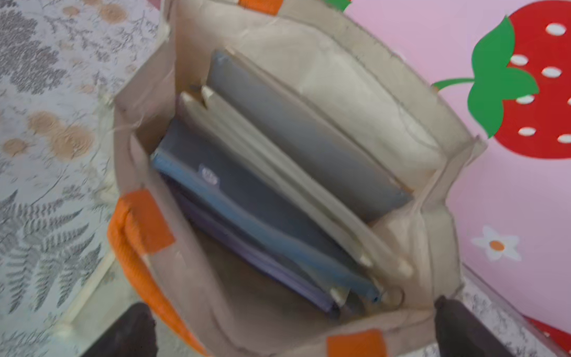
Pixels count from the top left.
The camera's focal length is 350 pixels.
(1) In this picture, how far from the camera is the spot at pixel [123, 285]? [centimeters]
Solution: 38.8
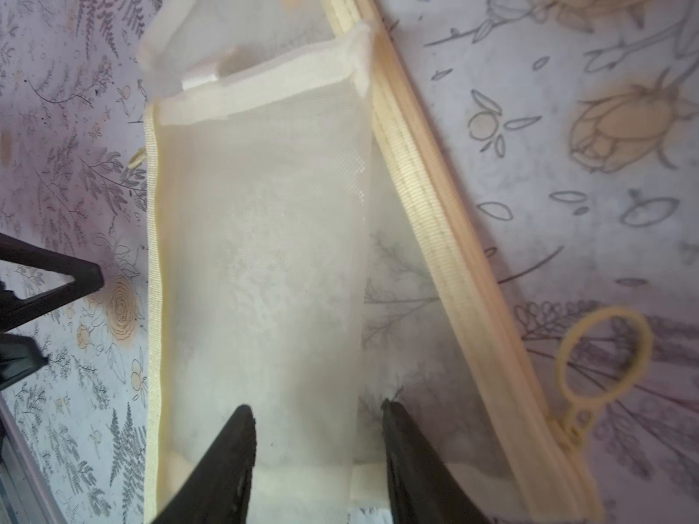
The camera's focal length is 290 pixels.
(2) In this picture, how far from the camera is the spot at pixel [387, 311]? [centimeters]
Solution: 10.4
